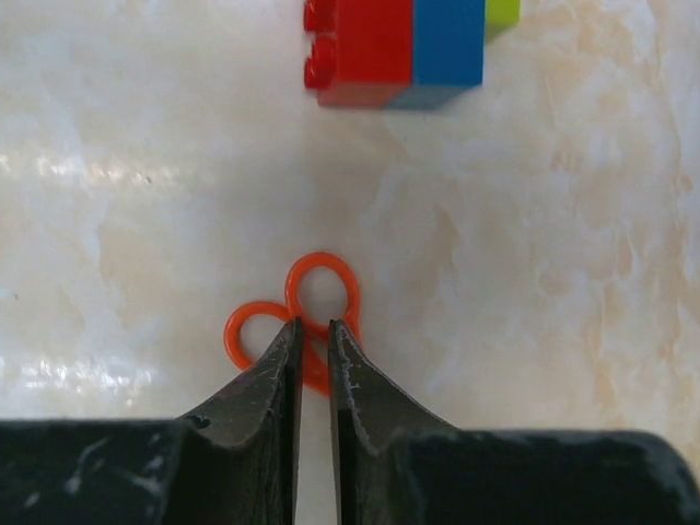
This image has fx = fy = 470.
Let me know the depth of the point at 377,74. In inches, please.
4.6 inches

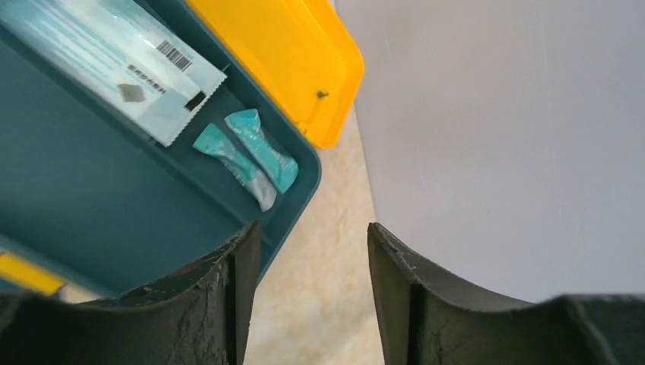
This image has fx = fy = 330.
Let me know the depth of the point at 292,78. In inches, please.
12.0 inches

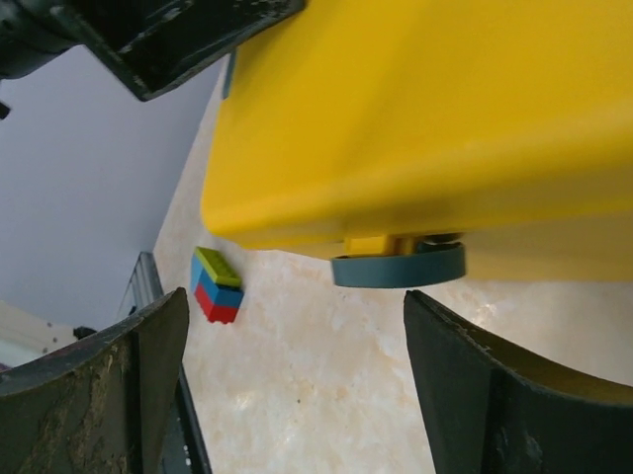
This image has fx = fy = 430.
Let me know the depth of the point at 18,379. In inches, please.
2.8 inches

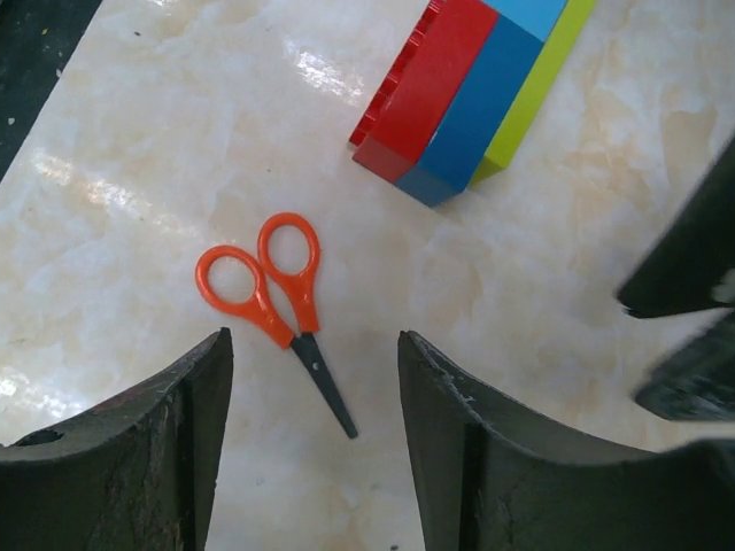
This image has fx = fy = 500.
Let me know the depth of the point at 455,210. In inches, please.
8.2 inches

